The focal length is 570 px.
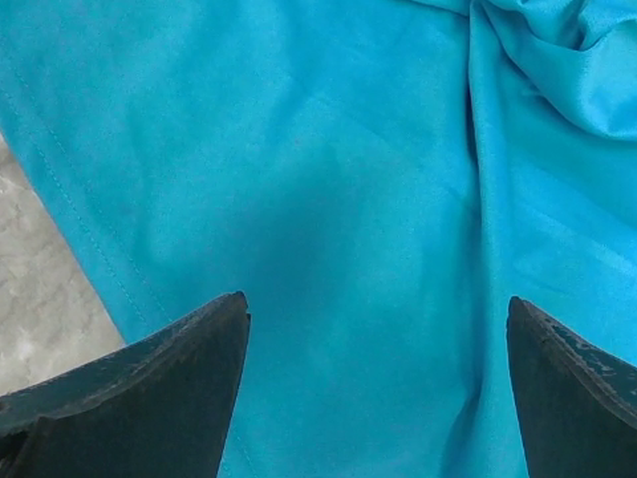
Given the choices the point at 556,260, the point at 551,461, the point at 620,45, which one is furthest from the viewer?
the point at 556,260

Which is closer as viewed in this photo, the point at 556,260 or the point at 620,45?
the point at 620,45

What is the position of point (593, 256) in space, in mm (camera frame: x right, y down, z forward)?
(146, 10, 288)

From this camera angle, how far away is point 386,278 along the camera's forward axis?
0.265 m

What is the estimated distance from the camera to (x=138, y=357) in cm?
10.4

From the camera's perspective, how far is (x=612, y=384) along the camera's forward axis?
8.4 cm

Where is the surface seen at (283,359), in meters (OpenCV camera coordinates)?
(-0.014, 0.051, 0.249)

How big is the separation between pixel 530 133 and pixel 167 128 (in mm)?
184

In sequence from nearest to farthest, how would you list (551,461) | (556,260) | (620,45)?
(551,461)
(620,45)
(556,260)

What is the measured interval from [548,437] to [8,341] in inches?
8.69

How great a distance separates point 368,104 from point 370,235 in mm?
67

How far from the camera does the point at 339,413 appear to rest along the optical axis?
0.248 meters

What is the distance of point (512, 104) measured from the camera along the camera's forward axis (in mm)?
297

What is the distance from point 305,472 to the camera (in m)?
0.238

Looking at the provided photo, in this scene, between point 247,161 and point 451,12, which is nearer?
point 247,161

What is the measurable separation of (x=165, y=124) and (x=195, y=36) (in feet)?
0.151

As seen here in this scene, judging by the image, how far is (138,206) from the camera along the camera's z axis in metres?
0.258

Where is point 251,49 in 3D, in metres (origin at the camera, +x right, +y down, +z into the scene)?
(-0.031, -0.091, 0.282)

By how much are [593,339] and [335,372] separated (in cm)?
14.0

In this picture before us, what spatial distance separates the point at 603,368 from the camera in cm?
9.1

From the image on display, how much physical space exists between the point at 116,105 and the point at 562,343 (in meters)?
0.225

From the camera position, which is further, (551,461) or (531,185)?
(531,185)

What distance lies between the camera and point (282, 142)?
0.273 m
